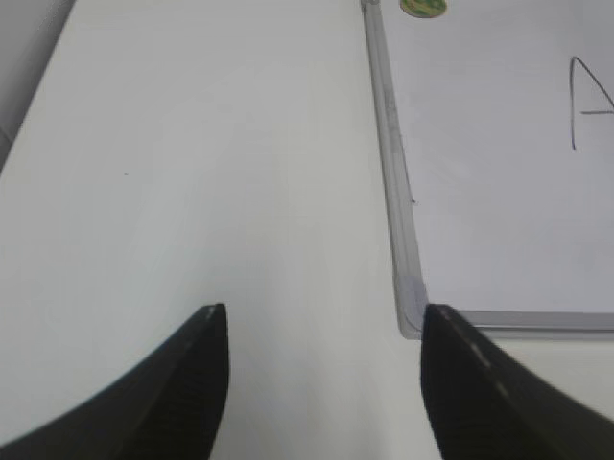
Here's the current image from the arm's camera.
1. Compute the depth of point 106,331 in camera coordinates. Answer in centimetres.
34.0
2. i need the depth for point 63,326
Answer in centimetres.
34.2
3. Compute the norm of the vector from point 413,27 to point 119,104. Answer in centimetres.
33.2
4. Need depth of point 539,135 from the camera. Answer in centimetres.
44.8
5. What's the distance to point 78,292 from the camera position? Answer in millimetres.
358
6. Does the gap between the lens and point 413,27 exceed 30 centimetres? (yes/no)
yes
